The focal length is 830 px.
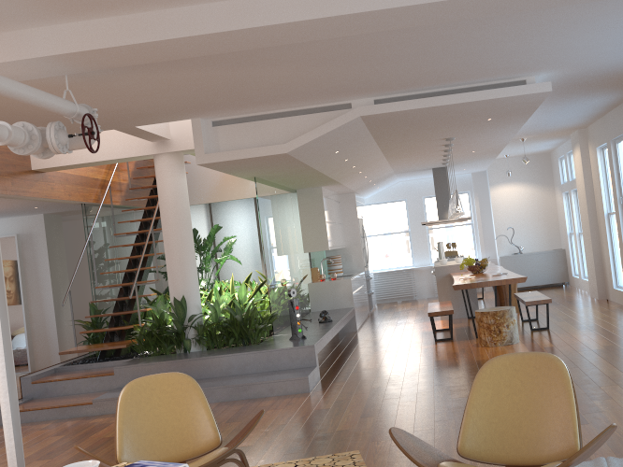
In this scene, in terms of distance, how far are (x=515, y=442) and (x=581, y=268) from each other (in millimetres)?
11839

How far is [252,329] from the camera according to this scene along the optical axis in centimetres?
894

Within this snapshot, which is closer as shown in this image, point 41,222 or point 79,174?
point 79,174

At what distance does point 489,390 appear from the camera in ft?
12.4

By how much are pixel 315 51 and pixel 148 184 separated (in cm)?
785

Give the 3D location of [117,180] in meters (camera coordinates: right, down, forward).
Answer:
(-2.73, -0.75, 11.95)

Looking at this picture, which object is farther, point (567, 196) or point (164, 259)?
point (567, 196)

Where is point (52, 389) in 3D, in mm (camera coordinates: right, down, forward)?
(-2657, 1615, 8770)

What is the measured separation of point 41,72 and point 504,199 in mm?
12795

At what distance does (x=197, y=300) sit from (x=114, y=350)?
2.11 meters

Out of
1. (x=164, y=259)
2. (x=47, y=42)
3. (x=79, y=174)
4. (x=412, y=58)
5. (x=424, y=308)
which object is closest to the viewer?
(x=47, y=42)

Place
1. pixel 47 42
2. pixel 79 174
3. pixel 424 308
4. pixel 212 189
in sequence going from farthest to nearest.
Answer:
1. pixel 424 308
2. pixel 212 189
3. pixel 79 174
4. pixel 47 42

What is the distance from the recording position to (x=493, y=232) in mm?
17236

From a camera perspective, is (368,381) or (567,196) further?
(567,196)

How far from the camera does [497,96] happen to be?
7.62m

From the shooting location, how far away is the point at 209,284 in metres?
12.5

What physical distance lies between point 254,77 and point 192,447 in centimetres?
308

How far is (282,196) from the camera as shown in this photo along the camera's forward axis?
11599 millimetres

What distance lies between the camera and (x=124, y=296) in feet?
34.7

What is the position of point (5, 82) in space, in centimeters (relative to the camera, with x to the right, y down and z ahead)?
(-165, -82, 461)

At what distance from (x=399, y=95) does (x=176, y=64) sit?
2746 mm

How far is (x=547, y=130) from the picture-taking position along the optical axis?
1244 centimetres

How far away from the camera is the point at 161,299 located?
378 inches
